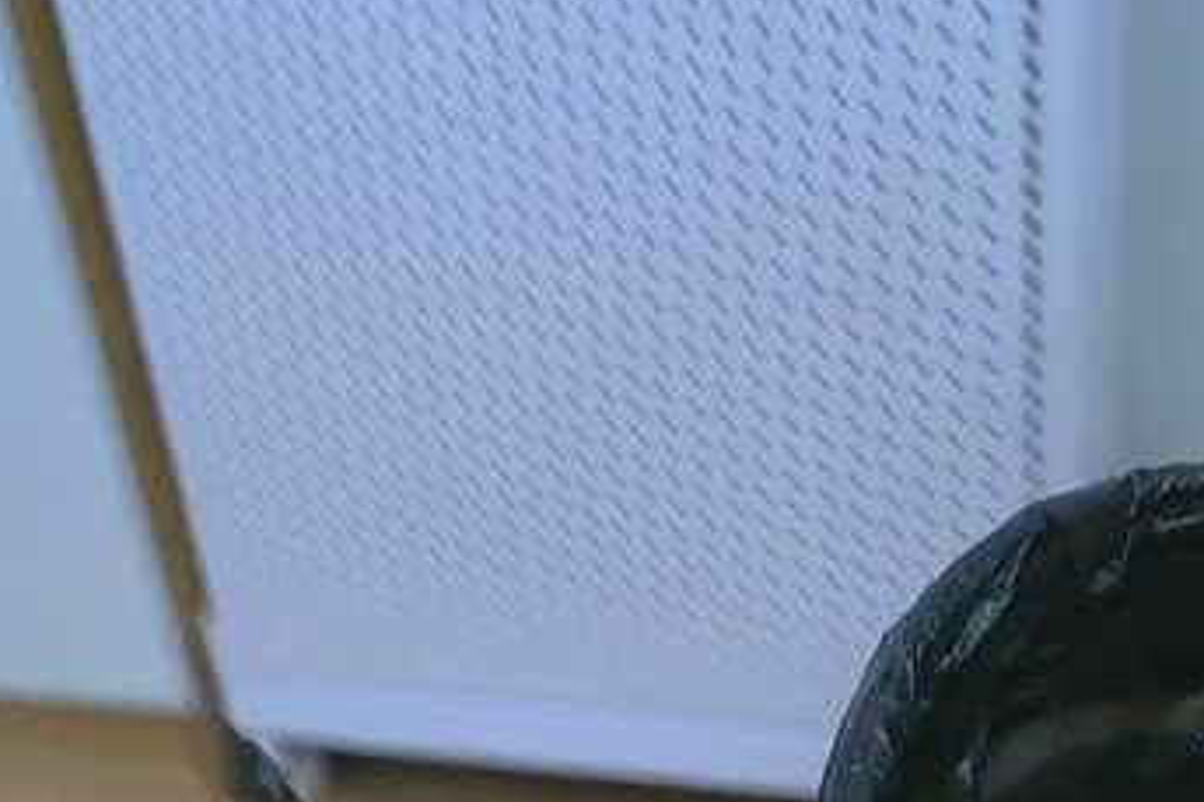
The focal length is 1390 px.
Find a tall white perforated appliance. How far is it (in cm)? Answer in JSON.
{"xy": [600, 78], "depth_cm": 66.6}
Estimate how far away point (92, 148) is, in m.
0.781
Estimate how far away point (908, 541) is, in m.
0.720
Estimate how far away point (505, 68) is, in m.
0.679
